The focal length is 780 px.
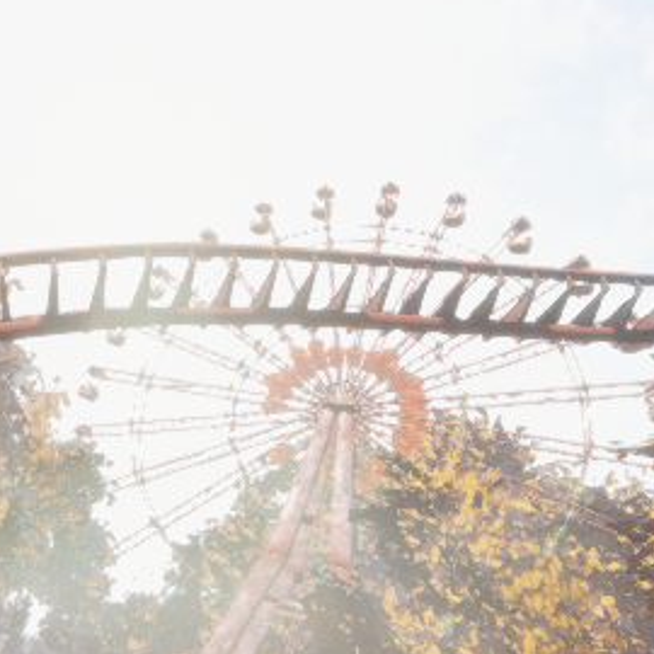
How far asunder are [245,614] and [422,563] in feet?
45.5

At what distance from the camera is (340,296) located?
17.4 m

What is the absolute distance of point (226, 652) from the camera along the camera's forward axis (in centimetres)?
4885

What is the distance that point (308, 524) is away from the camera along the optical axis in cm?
5456

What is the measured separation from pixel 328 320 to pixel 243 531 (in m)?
52.4

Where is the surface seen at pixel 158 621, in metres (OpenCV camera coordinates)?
(-13.56, 23.80, 60.00)

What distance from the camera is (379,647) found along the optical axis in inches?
1388

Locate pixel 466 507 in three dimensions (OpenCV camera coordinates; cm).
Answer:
(617, 867, 3874)

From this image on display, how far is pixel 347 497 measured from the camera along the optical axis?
5431cm

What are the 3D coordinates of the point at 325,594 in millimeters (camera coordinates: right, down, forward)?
(-284, 12976, 37717)

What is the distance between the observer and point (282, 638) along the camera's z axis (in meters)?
61.0

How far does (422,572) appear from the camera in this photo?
4171cm

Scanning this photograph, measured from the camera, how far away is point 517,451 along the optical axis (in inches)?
3376

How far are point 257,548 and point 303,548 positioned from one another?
833cm

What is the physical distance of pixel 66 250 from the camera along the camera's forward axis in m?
13.9
